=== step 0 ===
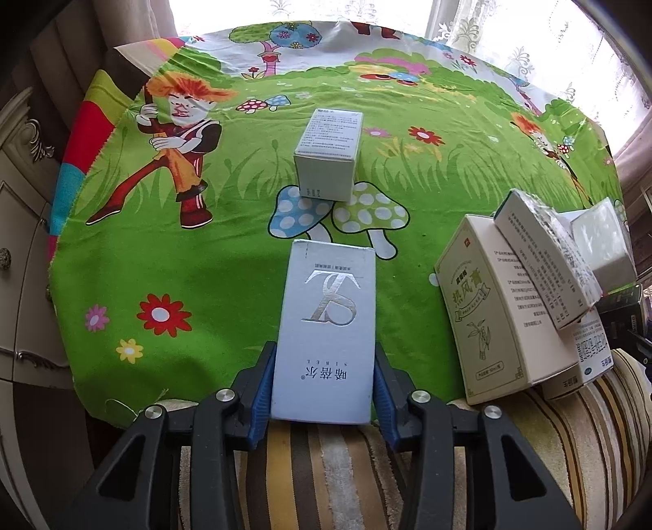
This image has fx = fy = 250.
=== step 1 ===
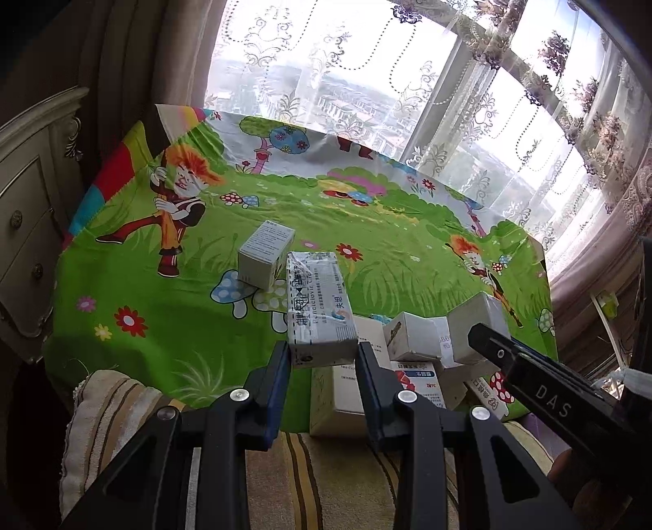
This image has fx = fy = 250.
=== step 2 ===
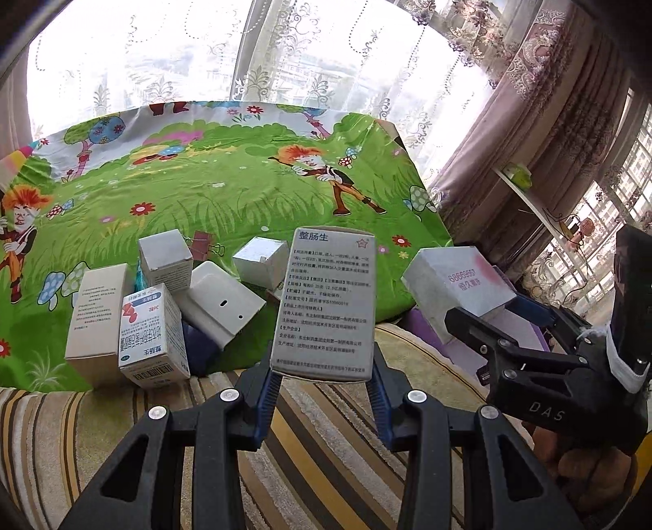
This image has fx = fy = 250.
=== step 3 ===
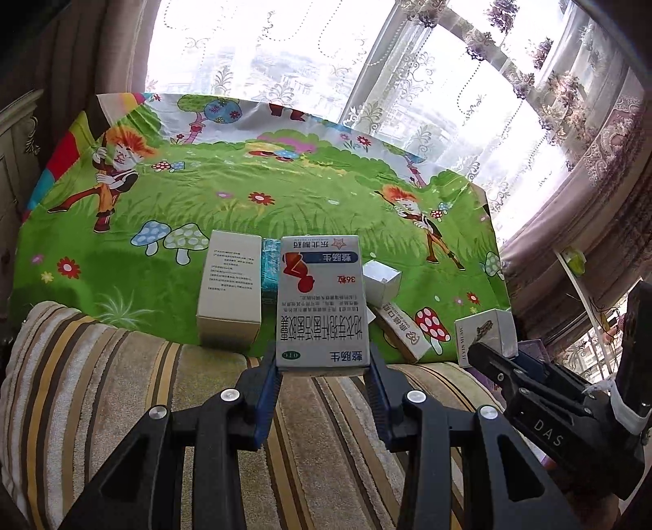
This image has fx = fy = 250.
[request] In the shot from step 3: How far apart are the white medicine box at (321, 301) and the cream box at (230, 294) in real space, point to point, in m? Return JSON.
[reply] {"answer_m": 0.101}
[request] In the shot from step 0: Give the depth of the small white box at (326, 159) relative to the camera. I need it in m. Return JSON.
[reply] {"answer_m": 0.144}
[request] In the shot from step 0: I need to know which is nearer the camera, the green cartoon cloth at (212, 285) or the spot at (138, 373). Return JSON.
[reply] {"answer": "spot at (138, 373)"}
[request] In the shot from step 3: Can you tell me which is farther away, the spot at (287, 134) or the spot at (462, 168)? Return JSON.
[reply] {"answer": "spot at (462, 168)"}
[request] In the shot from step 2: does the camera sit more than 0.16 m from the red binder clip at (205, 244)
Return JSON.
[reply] {"answer": true}
